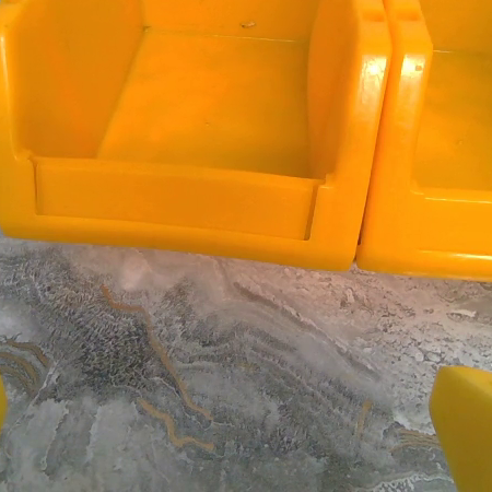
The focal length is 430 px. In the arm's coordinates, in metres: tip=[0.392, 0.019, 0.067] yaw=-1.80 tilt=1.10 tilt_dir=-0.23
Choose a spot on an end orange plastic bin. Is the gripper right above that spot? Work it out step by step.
End orange plastic bin: at (176, 108)
Going straight down, the gripper lands at: (216, 441)
Offset right in the image ≈ -0.019 m
Offset up in the image ≈ 0.155 m
Image right, in the arm's axes = (cos(yaw), sin(yaw)) = (cos(-1.80), sin(-1.80)) = (-0.227, -0.974)
Image up, in the arm's axes = (-sin(yaw), cos(yaw)) = (0.974, -0.227)
Move = offset right × image right + offset up × image up = -0.019 × (-0.227, -0.974) + 0.155 × (0.974, -0.227) = (0.155, -0.017) m
New position = tip + move = (0.392, 0.019) + (0.155, -0.017) = (0.547, 0.002) m
Distance to move = √(0.155² + (-0.017)²) = 0.156 m
Lined up (within 0.02 m)? 0.156 ≥ 0.02, so no
